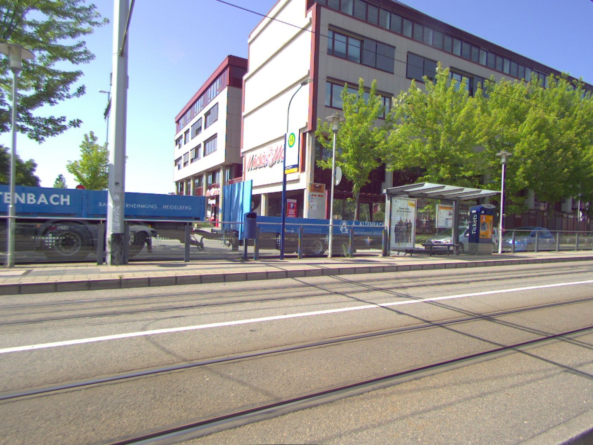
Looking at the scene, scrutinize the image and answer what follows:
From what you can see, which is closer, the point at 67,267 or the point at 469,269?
the point at 67,267

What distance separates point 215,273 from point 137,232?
3723 millimetres

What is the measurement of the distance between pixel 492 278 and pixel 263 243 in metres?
6.78

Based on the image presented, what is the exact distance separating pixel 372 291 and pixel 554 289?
4.04 meters

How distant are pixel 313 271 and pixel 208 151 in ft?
131

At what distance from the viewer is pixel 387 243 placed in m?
13.2

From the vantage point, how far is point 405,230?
13641mm

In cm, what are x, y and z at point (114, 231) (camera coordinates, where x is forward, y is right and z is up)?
(842, -425, -21)

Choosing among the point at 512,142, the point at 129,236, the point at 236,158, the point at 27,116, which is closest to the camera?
the point at 129,236

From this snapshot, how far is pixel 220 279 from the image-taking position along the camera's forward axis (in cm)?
753

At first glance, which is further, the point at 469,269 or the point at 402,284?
the point at 469,269

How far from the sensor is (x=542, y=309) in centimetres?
595

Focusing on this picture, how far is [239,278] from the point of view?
7710mm

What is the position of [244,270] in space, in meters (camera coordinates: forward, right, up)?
(7.90, -1.13, -1.01)

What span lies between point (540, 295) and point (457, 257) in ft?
16.2

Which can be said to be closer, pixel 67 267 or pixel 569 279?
pixel 67 267

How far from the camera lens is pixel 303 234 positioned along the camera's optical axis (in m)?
12.7

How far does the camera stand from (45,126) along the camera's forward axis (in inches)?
479

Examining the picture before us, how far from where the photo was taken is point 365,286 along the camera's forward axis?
291 inches

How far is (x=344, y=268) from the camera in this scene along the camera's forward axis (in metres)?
9.27

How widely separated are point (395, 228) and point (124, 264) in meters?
9.18

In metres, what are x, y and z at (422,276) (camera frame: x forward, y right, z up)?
(8.93, 3.07, -1.25)

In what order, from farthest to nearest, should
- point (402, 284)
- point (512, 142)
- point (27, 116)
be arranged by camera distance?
point (512, 142)
point (27, 116)
point (402, 284)
